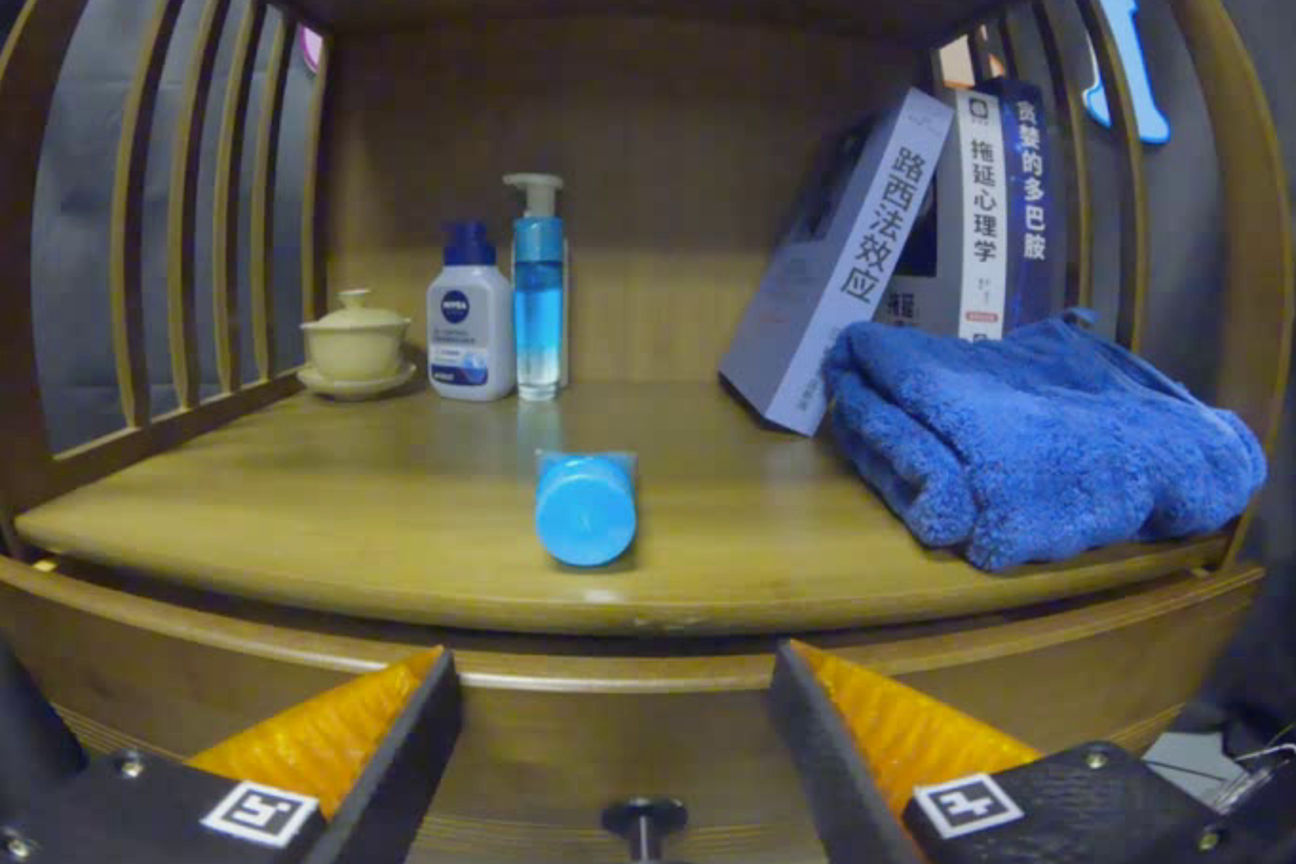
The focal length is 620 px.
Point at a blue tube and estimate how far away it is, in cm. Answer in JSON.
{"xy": [586, 506], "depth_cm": 18.1}
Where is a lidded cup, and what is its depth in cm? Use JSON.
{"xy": [358, 342], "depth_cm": 40.6}
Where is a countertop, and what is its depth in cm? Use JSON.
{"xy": [382, 515], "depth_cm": 22.0}
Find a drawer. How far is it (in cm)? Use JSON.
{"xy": [609, 722], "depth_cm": 14.1}
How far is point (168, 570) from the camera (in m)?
0.166
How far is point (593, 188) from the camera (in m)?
0.480
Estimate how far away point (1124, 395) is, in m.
0.210
